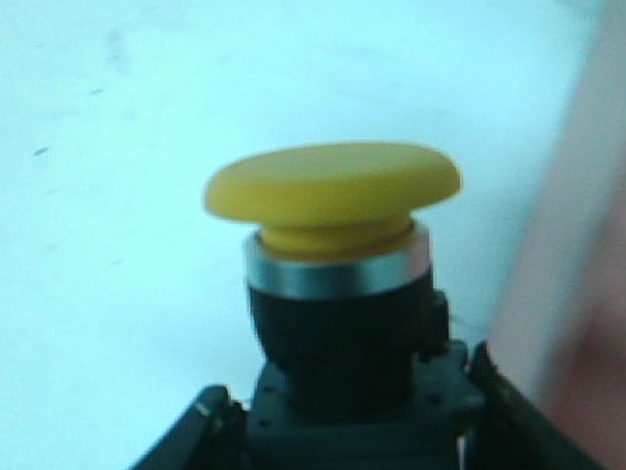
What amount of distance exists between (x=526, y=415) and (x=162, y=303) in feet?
0.60

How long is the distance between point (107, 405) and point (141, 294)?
0.148ft

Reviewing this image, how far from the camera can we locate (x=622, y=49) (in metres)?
0.23

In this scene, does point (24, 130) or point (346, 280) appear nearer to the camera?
point (346, 280)

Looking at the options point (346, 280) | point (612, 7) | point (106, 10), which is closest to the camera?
point (346, 280)

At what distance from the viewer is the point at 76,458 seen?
0.27 metres

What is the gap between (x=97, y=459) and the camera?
0.876ft

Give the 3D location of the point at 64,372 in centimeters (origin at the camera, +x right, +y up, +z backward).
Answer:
(-9.3, -5.1, -26.4)

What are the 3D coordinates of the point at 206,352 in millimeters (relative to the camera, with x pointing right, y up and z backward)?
(-39, -43, -257)

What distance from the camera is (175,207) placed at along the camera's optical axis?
0.25 metres

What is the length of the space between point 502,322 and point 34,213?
0.569 feet

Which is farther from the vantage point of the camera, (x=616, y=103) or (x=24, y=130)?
(x=24, y=130)

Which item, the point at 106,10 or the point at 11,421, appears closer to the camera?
the point at 106,10

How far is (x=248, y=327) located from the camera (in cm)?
25.5

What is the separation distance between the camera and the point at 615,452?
0.798ft

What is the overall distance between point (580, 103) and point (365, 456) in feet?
0.57

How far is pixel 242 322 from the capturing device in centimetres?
25.5

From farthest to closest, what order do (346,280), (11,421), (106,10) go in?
(11,421) > (106,10) > (346,280)

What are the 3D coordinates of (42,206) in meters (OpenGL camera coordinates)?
(-0.098, 0.010, -0.257)

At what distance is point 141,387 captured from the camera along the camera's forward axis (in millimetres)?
262

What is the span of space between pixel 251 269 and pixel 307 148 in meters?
0.04

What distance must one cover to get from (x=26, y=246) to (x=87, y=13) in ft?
0.28

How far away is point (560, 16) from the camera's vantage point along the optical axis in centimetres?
22.9
